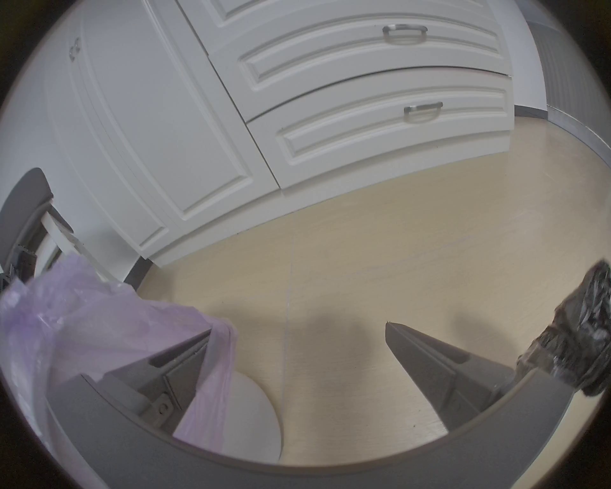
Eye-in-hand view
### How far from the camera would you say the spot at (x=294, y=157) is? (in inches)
It's roughly 14.3 inches from the lens.

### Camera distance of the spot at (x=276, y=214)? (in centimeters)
I'd say 48.7 centimeters.

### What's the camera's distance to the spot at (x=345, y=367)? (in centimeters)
Approximately 17.3 centimeters.

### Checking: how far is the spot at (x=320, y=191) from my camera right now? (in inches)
The spot at (x=320, y=191) sits about 17.1 inches away.

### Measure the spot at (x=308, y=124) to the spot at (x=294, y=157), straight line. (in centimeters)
~8.2 centimeters

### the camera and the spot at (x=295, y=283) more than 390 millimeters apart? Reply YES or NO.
NO

